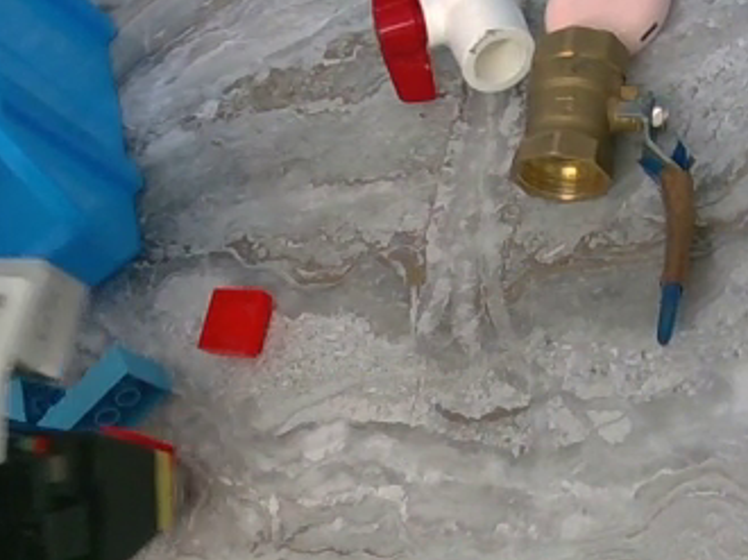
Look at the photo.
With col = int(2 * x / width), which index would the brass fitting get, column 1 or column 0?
column 1

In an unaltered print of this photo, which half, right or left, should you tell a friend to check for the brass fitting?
right

